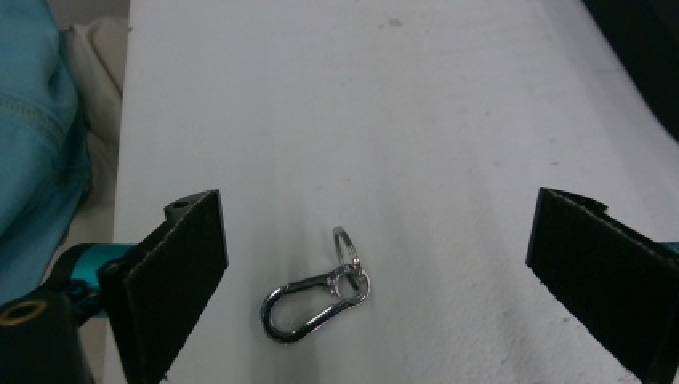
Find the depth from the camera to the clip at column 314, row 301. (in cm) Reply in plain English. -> About 15.1 centimetres.
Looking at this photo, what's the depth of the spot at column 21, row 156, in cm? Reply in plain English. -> Roughly 26.3 centimetres.
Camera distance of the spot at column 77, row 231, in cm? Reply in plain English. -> Maybe 29.9 centimetres.
